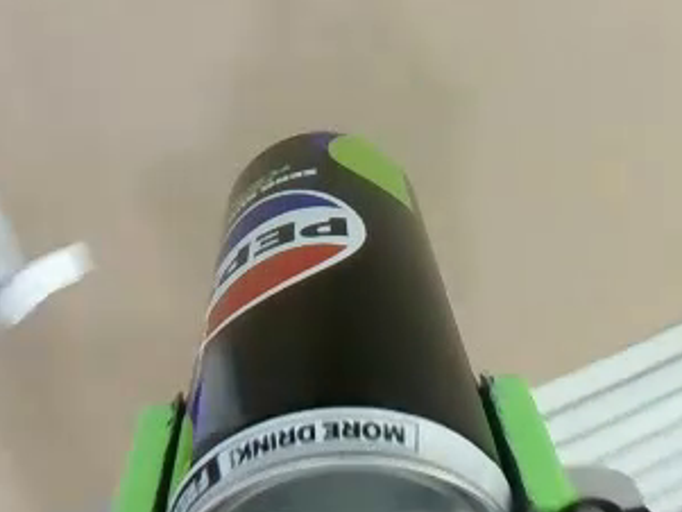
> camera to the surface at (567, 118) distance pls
418 millimetres
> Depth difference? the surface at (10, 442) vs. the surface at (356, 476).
334 millimetres
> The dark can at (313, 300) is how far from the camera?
142 millimetres
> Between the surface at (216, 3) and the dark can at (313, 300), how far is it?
284 millimetres
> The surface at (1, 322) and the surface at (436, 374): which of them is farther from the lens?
the surface at (1, 322)
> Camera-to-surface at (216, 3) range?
387 millimetres
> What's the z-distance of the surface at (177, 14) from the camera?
387 millimetres
